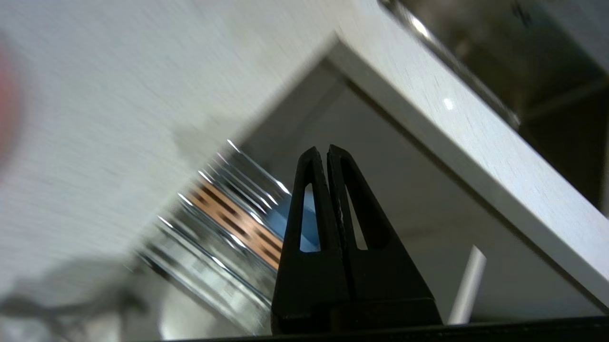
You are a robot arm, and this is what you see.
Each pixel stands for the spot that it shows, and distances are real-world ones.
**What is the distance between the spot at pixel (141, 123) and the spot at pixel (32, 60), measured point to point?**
~96 mm

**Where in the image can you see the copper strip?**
(233, 221)

